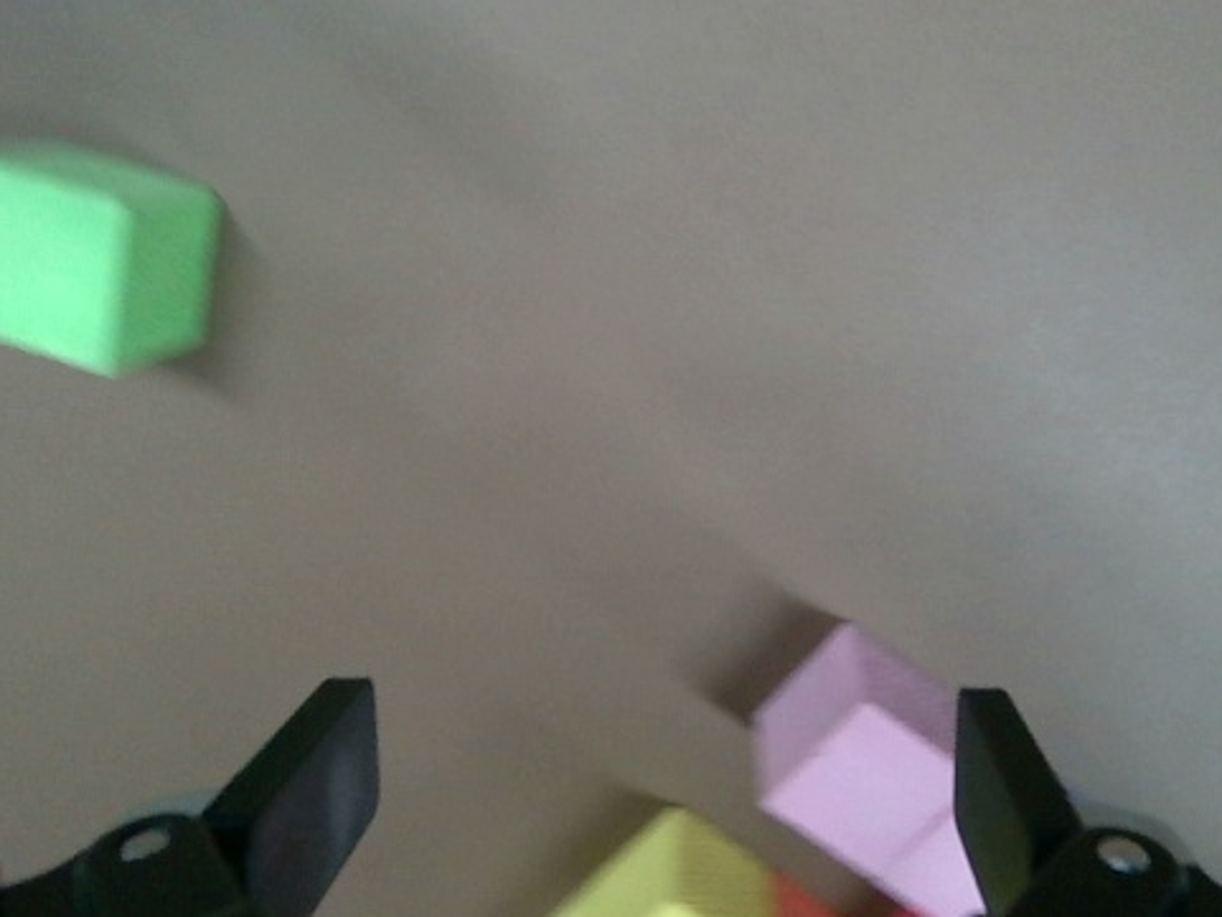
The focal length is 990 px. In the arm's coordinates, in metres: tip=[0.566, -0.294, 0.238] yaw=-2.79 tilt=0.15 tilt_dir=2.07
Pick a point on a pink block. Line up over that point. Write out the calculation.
Pink block: pixel (854, 735)
Going straight down, the gripper lands at: (690, 378)
Error right in the image ≈ 0.061 m
Error up in the image ≈ -0.128 m
Image right, in the arm's axes = (cos(yaw), sin(yaw)) = (cos(-2.79), sin(-2.79)) = (-0.939, -0.344)
Image up, in the arm's axes = (-sin(yaw), cos(yaw)) = (0.344, -0.939)
Move = error right * image right + error up * image up = 0.061 * (-0.939, -0.344) + (-0.128) * (0.344, -0.939) = (-0.101, 0.099) m
Goal = tip + move = (0.566, -0.294) + (-0.101, 0.099) = (0.465, -0.195) m
Distance to move = sqrt((-0.101)^2 + 0.099^2) = 0.141 m
Lined up before moving (within 0.02 m)? 0.141 >= 0.02, so no
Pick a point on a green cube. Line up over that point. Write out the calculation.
Green cube: pixel (74, 255)
Going straight down, the gripper lands at: (690, 378)
Error right in the image ≈ -0.204 m
Error up in the image ≈ 0.061 m
Image right, in the arm's axes = (cos(yaw), sin(yaw)) = (cos(-2.79), sin(-2.79)) = (-0.939, -0.344)
Image up, in the arm's axes = (-sin(yaw), cos(yaw)) = (0.344, -0.939)
Move = error right * image right + error up * image up = -0.204 * (-0.939, -0.344) + 0.061 * (0.344, -0.939) = (0.213, 0.013) m
Goal = tip + move = (0.566, -0.294) + (0.213, 0.013) = (0.779, -0.281) m
Distance to move = sqrt(0.213^2 + 0.013^2) = 0.213 m
Lined up before moving (within 0.02 m)? 0.213 >= 0.02, so no
